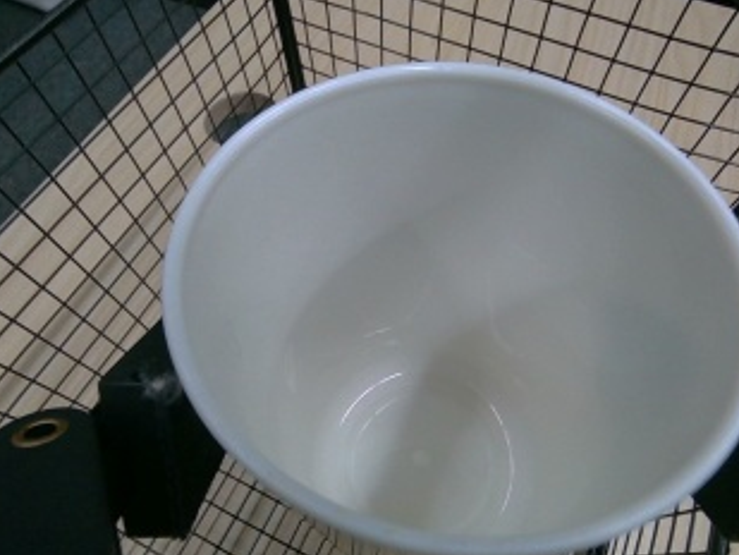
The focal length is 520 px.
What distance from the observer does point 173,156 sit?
1.087 feet

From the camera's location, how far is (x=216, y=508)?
22.8cm

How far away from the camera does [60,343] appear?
273mm

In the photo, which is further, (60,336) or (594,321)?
(60,336)

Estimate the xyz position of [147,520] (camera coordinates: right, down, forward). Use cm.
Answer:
(-3.0, 3.2, 7.0)

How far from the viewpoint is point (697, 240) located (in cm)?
6.0

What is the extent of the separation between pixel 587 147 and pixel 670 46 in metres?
0.380

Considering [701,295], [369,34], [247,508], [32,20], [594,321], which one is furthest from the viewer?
[32,20]

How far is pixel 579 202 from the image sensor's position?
0.245 ft

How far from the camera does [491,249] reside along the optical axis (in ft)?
0.297

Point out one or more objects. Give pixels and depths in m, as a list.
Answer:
- cup (465, 302): 0.103 m

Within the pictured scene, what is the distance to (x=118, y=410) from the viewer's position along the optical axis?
0.066 metres

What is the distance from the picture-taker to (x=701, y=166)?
0.312 m

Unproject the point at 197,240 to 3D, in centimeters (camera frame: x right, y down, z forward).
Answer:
(-2.0, -0.4, 6.0)

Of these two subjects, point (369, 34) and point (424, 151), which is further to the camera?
point (369, 34)

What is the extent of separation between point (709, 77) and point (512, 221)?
36.2 cm

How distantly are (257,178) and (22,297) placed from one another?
0.281 meters
